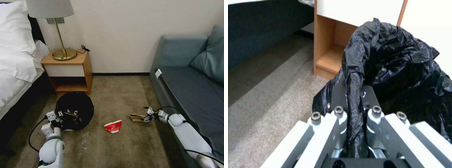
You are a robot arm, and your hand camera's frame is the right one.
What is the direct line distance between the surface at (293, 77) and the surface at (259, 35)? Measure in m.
about 0.281 m
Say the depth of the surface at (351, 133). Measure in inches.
about 3.5 in
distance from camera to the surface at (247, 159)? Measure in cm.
about 37.2 cm
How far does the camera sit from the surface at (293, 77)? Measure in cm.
about 67.4 cm
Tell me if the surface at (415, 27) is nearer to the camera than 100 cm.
yes
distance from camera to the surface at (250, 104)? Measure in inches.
about 20.2 in
